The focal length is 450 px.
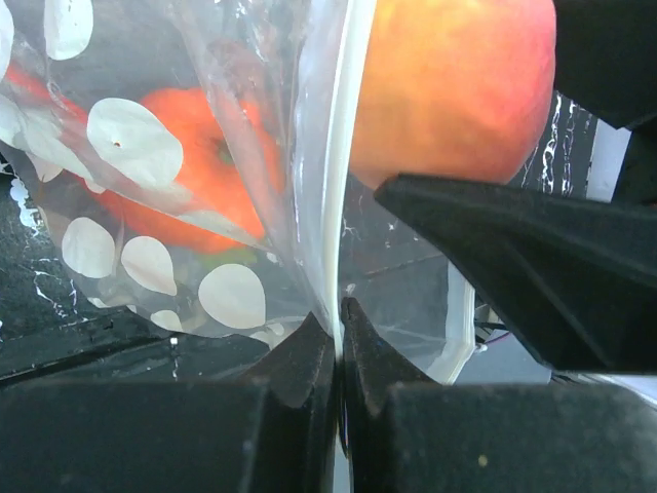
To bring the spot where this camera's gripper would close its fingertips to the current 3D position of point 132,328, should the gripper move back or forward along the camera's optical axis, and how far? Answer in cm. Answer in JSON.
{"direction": "forward", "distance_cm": 17.3}

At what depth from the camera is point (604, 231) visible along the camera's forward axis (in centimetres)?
9.2

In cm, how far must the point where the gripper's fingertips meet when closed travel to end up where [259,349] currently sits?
26.0

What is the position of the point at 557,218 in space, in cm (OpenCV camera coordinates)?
(5.2, -0.6, 9.8)

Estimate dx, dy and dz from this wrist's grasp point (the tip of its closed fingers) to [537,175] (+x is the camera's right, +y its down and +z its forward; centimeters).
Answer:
(27.0, -11.3, 42.0)

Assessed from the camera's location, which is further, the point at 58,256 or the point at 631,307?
the point at 58,256

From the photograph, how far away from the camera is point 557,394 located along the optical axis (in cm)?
3.2

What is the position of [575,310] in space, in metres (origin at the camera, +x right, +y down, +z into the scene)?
(0.065, 0.017, 0.113)

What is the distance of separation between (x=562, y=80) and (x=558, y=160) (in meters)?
0.492

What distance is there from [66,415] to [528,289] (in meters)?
0.116

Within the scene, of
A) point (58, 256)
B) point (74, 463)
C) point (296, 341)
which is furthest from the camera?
point (58, 256)

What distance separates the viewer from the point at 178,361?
1.146 ft

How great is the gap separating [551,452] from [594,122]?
71.9 cm

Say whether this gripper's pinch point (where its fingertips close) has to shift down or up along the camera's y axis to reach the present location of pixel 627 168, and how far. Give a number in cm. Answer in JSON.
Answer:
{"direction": "up", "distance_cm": 4.7}

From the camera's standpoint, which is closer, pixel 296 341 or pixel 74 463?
pixel 74 463

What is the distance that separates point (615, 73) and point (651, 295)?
9.2cm

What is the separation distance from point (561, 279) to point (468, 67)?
5.7 cm

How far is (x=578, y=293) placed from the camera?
108mm

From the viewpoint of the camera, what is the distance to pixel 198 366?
1.186ft

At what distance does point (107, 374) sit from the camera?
32.1 cm

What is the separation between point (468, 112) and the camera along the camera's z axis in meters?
0.107

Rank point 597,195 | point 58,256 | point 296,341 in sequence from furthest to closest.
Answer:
point 597,195 → point 58,256 → point 296,341

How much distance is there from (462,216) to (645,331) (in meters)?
0.051

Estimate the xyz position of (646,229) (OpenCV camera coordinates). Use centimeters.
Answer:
(6.5, -0.3, 8.7)

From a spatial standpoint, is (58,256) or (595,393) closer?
(595,393)

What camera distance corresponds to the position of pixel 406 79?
108 millimetres

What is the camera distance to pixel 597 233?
92 millimetres
